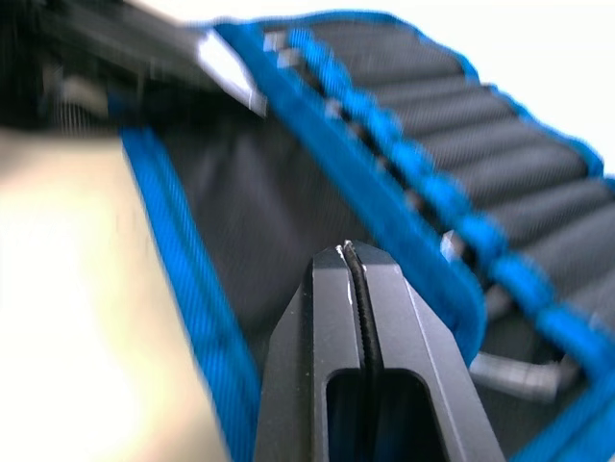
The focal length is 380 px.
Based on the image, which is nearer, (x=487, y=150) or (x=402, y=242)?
(x=402, y=242)

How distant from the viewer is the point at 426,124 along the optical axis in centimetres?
15.0

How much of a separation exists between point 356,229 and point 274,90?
2.66 inches

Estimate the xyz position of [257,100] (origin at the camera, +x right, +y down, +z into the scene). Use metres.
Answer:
(-0.019, -0.049, 0.145)

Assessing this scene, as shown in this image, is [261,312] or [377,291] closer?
[377,291]

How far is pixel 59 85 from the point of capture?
0.13 meters

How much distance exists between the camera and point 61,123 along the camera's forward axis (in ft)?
0.43

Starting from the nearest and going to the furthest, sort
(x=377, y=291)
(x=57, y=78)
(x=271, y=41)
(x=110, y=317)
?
(x=377, y=291) → (x=110, y=317) → (x=57, y=78) → (x=271, y=41)

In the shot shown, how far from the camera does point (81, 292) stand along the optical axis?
99mm

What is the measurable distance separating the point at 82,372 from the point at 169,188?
6.0 centimetres

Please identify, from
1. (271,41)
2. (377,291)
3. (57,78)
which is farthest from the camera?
(271,41)

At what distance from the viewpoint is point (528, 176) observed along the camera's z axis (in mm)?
136

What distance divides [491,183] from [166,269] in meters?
0.11

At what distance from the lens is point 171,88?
0.418ft

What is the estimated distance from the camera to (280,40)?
166 millimetres

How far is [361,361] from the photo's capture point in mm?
58

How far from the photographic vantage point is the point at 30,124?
0.429 ft

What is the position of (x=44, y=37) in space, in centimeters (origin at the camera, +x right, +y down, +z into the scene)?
(-7.9, -5.8, 11.3)

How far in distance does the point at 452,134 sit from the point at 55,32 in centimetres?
13.9

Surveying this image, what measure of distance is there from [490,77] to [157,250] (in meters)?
0.18

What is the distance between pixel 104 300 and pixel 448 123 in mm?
138

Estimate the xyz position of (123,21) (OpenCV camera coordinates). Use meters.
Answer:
(-0.059, -0.066, 0.119)
